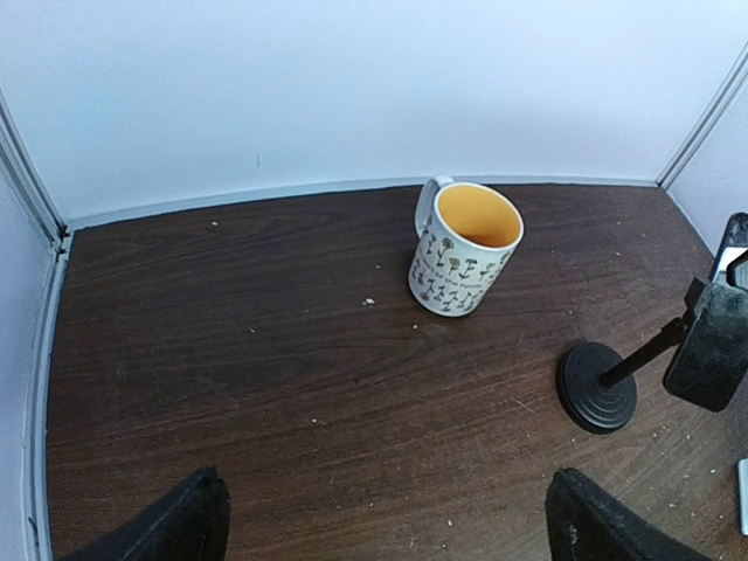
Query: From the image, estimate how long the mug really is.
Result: About 5.5 inches
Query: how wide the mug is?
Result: About 3.3 inches
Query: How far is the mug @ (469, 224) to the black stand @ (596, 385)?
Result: About 8.9 inches
